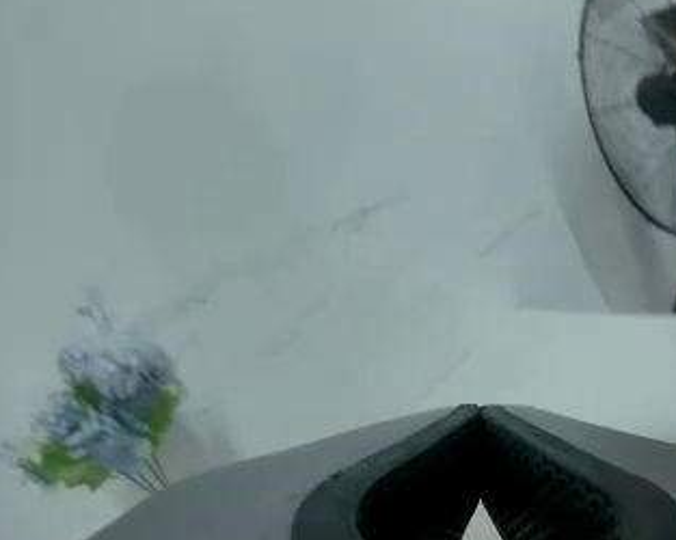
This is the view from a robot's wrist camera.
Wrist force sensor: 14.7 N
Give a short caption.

Blue flowers and a fan near a gripper

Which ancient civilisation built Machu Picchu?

The Inca

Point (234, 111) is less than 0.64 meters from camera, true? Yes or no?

yes

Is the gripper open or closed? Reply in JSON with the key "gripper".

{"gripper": "closed"}

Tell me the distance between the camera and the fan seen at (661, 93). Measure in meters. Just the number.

0.479

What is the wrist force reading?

The wrist force sensor reads 14.7 N.

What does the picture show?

A dark gripper is in front of a pale, faintly veined surface, with blue flowers at the lower left and part of a fan at the upper right.

